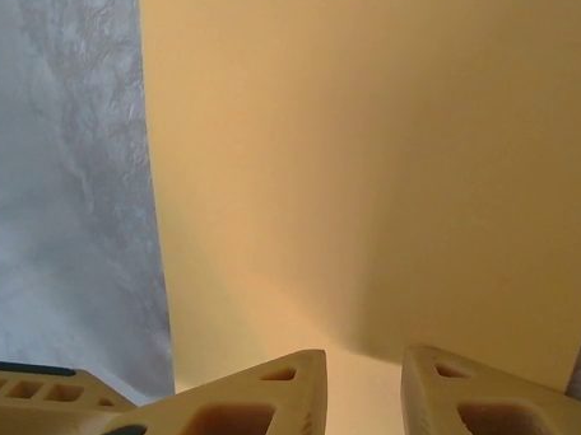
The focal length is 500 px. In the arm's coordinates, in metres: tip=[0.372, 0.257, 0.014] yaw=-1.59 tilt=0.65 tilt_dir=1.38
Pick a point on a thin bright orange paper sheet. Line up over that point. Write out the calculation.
Thin bright orange paper sheet: at (408, 83)
Going straight down, the gripper lands at: (380, 359)
Gap right in the image: about 0.006 m
Gap up in the image: about 0.054 m
Image right, in the arm's axes = (cos(yaw), sin(yaw)) = (cos(-1.59), sin(-1.59)) = (-0.019, -1.000)
Image up, in the arm's axes = (-sin(yaw), cos(yaw)) = (1.000, -0.019)
Move = gap right * image right + gap up * image up = 0.006 * (-0.019, -1.000) + 0.054 * (1.000, -0.019) = (0.054, -0.007) m
New position = tip + move = (0.372, 0.257) + (0.054, -0.007) = (0.426, 0.250) m
Distance to move = sqrt(0.054^2 + (-0.007)^2) = 0.054 m
Already lined up (within 0.02 m)? 0.054 >= 0.02, so no
